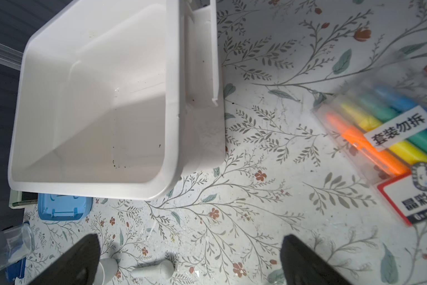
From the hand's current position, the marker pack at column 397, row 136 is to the right.
